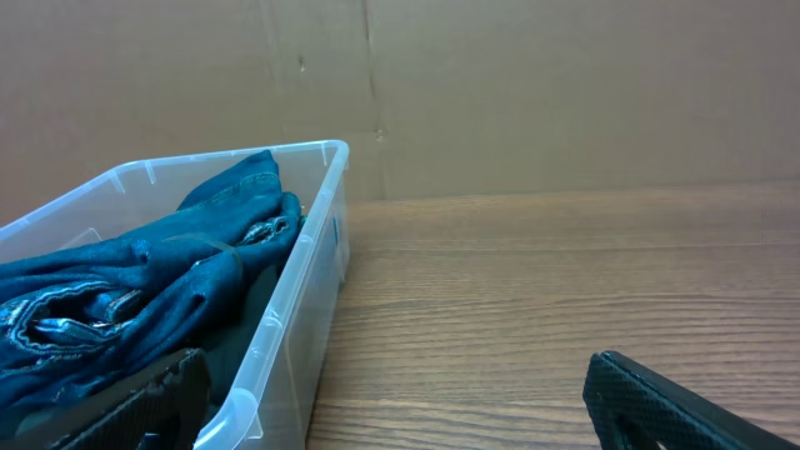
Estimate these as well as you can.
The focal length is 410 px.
the blue fabric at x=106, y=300 distance from fingertips - 8.0 in
